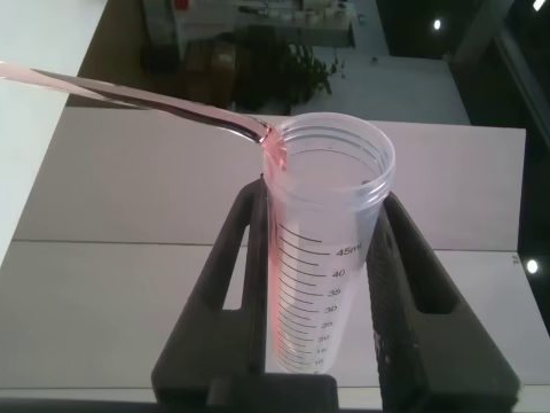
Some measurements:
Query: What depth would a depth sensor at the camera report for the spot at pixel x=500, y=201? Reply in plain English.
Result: That's 121.3 centimeters.
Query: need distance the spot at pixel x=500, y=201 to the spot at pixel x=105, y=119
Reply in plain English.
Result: It comes to 126.5 centimeters.
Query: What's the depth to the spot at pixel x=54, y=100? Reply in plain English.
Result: It's about 37.0 centimeters away.
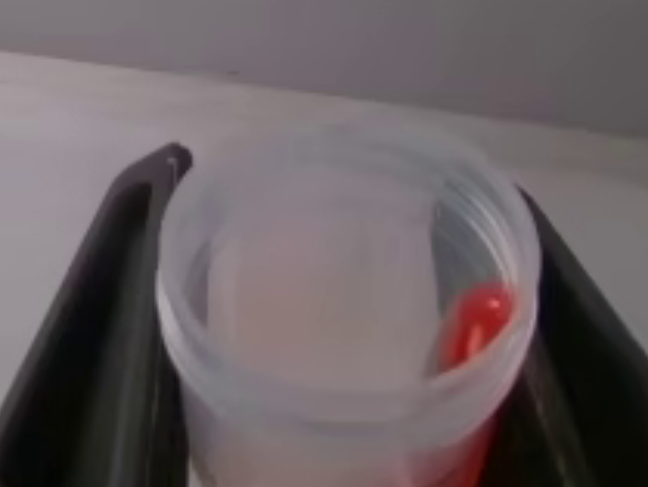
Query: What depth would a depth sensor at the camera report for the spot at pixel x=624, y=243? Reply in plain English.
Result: That's 85.1 centimeters.
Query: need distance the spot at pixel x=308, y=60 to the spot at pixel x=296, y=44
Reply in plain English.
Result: It comes to 2.1 centimeters.
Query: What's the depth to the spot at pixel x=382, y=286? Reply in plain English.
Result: It's about 10.8 centimeters away.
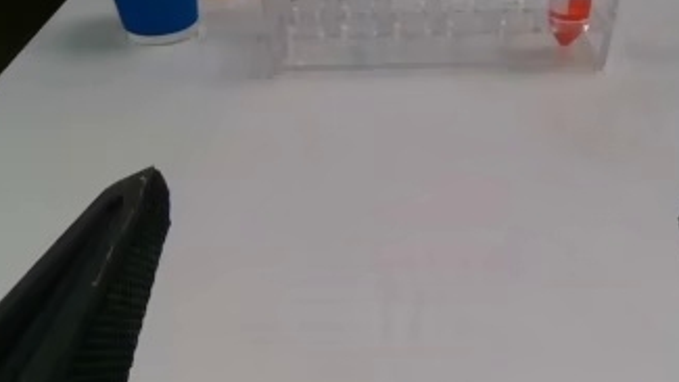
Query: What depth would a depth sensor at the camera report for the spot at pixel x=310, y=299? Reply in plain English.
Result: That's 31.2 centimeters.
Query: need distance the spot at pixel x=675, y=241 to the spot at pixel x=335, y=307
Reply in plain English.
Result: It comes to 17.3 centimeters.
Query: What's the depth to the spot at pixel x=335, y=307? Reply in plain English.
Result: It's about 30.6 centimeters away.
